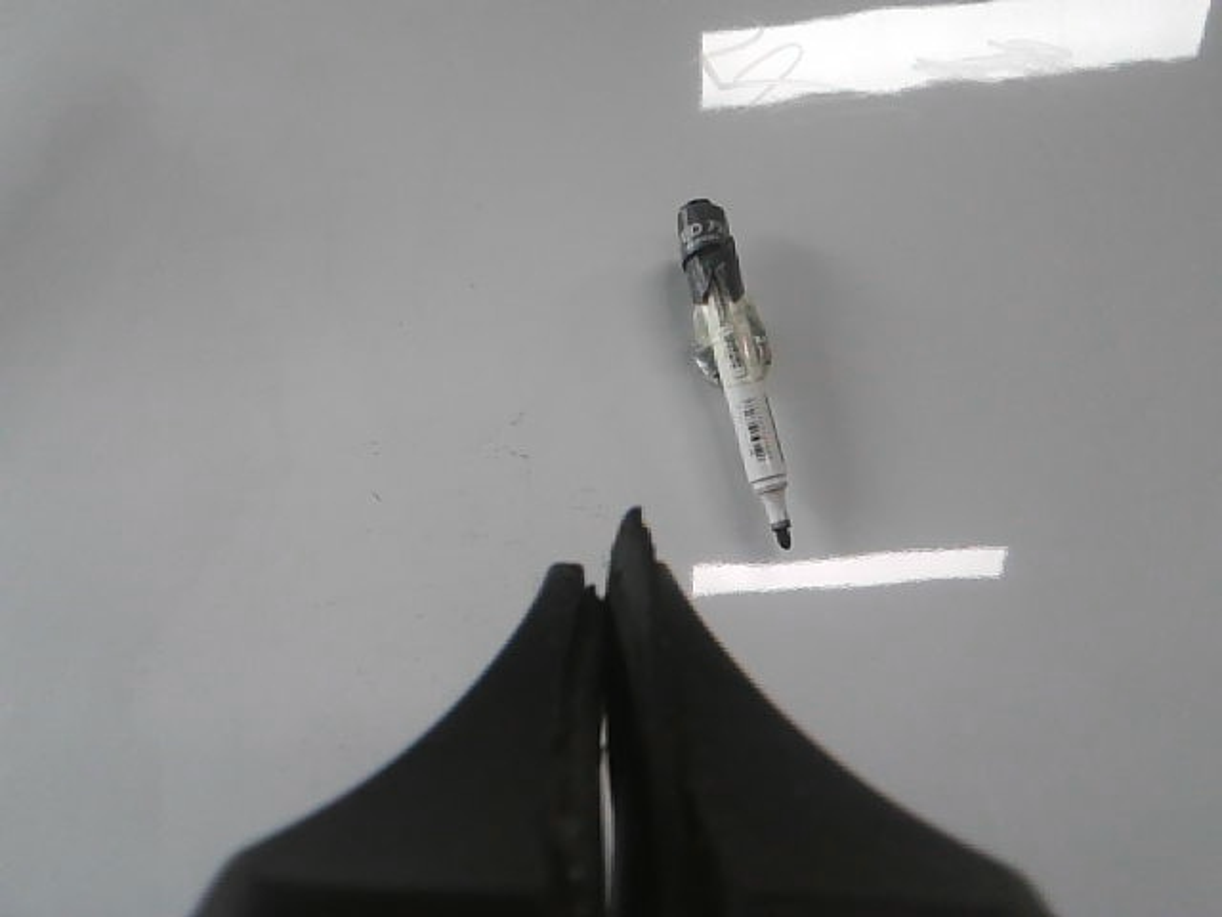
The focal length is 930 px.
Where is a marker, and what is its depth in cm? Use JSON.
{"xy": [732, 339], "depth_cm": 33.6}
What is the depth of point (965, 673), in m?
0.351
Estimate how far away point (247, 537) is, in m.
0.377
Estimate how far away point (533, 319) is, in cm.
38.9
